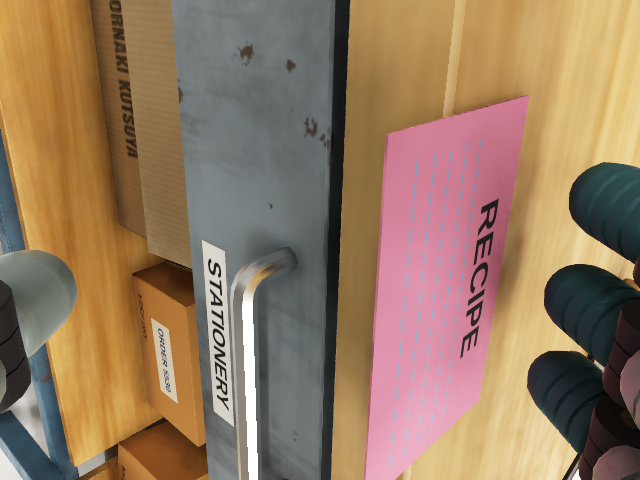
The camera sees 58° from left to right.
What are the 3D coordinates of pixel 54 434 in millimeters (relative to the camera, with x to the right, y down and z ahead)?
(-424, 310, 914)

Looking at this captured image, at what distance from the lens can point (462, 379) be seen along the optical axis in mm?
221

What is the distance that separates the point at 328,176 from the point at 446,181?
0.096 meters

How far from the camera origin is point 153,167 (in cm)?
70.7

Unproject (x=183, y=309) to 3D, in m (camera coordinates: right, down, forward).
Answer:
(-0.195, 0.099, 0.818)

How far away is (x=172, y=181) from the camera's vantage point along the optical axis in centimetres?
69.5

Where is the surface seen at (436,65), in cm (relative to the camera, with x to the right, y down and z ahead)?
(3.2, -4.8, 15.9)

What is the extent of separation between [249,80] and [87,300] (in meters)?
0.692

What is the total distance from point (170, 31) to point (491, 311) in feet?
1.701

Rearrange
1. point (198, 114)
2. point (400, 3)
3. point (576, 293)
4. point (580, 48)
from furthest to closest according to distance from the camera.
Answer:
1. point (198, 114)
2. point (580, 48)
3. point (576, 293)
4. point (400, 3)

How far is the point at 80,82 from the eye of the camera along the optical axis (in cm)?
75.9

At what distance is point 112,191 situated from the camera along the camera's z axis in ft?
2.755

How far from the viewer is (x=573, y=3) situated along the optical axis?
0.197 meters

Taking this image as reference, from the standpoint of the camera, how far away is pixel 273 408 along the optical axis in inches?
13.45

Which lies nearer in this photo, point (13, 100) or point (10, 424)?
point (13, 100)

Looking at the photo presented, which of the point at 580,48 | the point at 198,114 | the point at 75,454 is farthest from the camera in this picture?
the point at 75,454

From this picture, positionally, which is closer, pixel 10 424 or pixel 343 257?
pixel 343 257

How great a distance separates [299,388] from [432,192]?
18.7 cm

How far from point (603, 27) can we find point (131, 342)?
87.5 cm

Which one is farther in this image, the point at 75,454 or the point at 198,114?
the point at 75,454

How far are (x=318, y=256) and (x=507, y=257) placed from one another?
9.0 cm

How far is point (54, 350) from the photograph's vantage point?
0.849 m

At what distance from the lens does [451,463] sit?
24.8 cm
